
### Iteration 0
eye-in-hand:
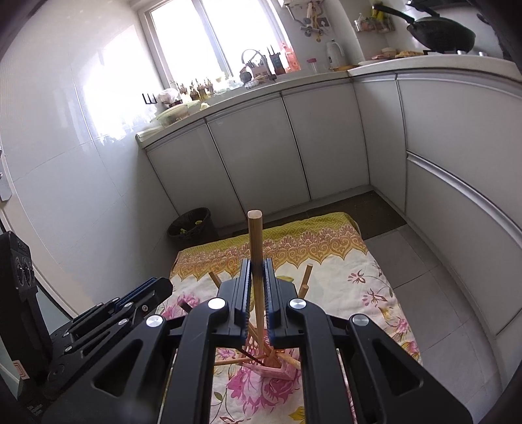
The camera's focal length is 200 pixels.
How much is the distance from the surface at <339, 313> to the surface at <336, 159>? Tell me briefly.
approx 90.8 cm
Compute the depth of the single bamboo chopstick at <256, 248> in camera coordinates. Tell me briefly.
Its depth is about 11.1 cm.

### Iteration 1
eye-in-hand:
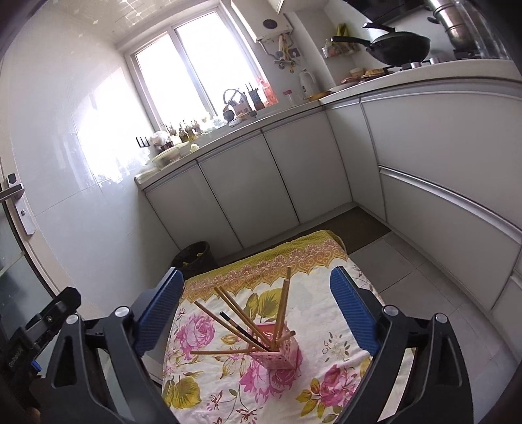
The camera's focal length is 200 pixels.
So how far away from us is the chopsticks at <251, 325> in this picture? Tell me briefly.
36.1 cm, roughly.
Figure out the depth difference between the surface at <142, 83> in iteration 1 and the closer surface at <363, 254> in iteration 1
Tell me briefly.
That's about 46.1 cm.
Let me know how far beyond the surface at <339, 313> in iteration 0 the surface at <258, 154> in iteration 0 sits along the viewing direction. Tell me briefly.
The gap is 67.4 cm.
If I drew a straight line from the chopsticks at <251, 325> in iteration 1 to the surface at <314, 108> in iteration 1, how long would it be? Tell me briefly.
About 112.3 cm apart.
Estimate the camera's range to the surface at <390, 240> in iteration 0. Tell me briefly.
The surface at <390, 240> in iteration 0 sits about 80.8 cm away.
